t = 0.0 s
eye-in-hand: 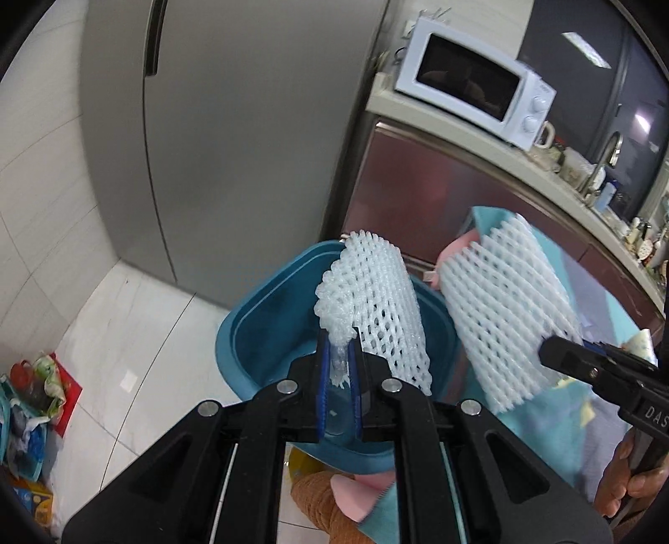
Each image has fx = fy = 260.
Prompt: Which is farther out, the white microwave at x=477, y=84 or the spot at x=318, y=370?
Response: The white microwave at x=477, y=84

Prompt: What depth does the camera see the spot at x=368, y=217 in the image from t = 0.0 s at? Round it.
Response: 24 inches

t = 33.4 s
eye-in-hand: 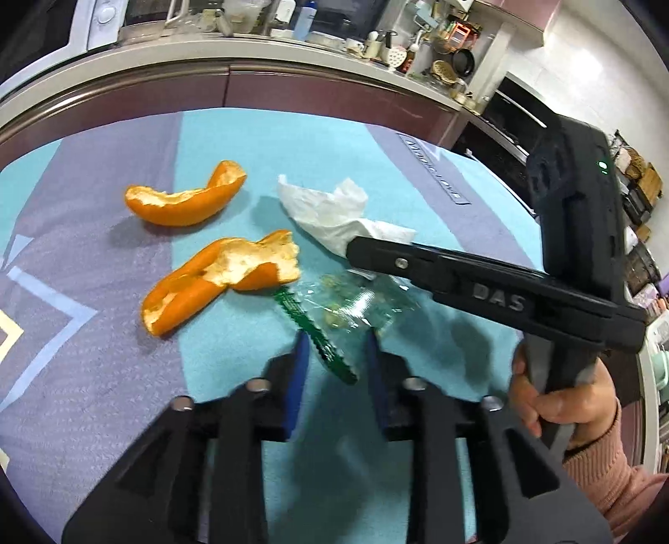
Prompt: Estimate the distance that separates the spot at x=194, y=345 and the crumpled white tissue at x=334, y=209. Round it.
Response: 4 inches

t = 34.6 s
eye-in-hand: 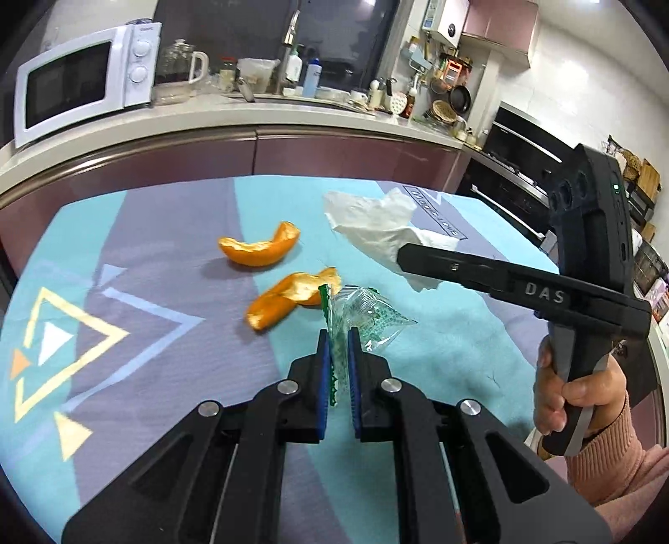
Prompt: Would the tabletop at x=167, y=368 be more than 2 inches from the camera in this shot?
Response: Yes

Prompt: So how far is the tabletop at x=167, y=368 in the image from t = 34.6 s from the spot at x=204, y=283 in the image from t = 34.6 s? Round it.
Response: 3 inches

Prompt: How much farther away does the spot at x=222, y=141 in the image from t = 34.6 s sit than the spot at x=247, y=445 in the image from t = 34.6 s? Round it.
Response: 17 inches

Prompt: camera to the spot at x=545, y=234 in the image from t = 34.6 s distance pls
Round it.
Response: 52 inches

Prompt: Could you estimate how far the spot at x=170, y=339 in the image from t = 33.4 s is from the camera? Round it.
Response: 4 inches

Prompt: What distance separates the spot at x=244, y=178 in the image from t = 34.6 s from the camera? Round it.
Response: 14 inches

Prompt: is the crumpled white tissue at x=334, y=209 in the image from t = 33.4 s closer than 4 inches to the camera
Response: No

